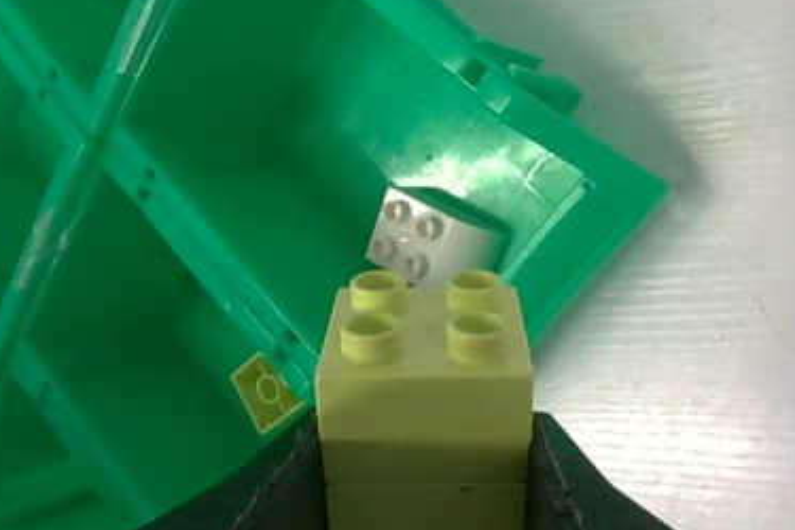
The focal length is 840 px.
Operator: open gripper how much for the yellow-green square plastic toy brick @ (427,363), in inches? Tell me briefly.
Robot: I'd estimate 1.2 in.
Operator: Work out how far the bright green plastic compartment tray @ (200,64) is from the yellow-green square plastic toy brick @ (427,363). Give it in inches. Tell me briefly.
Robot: 9.9 in
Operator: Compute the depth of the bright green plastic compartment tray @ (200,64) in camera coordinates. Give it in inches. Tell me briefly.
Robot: It's 12.9 in away.
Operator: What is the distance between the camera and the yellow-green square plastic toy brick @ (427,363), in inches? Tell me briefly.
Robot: Maybe 4.9 in.
